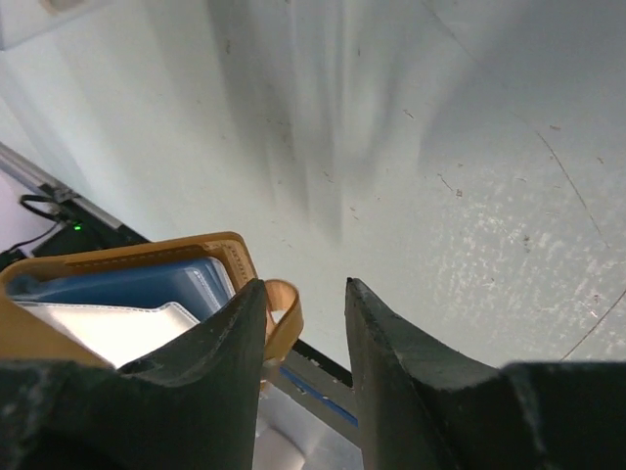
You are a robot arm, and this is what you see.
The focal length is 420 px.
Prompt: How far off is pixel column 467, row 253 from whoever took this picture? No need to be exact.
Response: 15 cm

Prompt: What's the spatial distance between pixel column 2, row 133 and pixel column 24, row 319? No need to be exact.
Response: 45 cm

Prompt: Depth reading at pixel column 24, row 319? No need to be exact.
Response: 14 cm

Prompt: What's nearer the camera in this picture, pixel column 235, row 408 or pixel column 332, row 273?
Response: pixel column 235, row 408

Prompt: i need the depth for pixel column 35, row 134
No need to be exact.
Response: 39 cm

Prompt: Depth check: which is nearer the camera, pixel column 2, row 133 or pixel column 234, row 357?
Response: pixel column 234, row 357

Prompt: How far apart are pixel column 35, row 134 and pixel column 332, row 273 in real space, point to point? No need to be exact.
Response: 34 cm

